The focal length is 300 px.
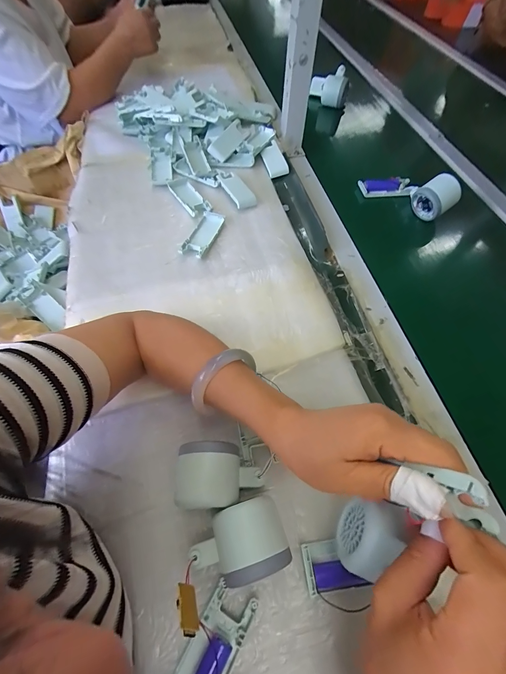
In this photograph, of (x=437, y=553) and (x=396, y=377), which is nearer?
(x=437, y=553)

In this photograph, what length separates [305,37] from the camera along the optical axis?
506 mm

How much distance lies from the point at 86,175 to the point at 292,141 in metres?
0.425

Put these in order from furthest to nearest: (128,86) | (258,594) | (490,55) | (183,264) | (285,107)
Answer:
(490,55), (128,86), (285,107), (183,264), (258,594)

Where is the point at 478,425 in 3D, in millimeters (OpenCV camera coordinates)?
(492, 193, 637)

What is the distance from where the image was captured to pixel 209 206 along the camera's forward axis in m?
0.519

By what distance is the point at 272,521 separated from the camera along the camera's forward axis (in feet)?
0.798

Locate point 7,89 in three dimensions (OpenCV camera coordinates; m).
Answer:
(-0.537, -0.541, 0.674)

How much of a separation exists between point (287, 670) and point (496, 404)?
0.640 m

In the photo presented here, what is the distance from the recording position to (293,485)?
29.6cm

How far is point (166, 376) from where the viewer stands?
0.971 ft

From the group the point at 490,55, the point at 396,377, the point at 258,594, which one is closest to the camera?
the point at 258,594

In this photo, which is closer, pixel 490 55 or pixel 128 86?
pixel 128 86

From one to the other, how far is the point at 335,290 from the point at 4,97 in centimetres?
87.6

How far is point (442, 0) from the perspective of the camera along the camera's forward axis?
117.2cm

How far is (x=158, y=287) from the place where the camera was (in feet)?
1.433

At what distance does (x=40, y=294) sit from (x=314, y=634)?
56.6cm

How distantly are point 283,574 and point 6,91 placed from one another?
3.410 feet

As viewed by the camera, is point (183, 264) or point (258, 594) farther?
point (183, 264)

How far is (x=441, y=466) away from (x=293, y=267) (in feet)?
1.091

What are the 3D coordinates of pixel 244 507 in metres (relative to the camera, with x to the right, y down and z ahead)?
(-0.007, 0.144, 0.245)

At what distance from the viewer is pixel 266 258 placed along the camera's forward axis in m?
0.460

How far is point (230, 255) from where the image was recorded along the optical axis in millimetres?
470
